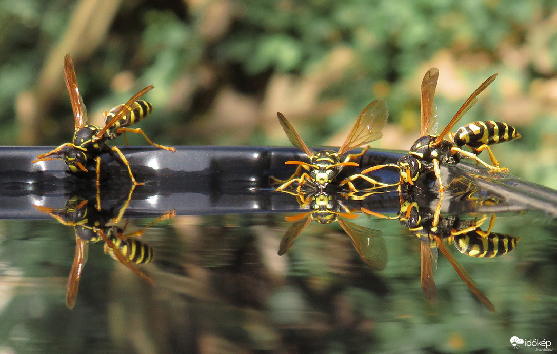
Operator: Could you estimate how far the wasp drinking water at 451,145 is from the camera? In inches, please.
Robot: 4.8 in.
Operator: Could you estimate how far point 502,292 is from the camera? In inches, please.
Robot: 2.8 in.
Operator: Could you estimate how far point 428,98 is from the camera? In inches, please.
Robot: 5.0 in.
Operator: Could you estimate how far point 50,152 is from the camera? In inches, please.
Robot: 4.6 in.
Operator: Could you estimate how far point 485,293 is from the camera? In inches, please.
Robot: 2.8 in.
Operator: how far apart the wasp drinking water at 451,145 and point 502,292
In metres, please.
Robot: About 0.051 m, straight-line.
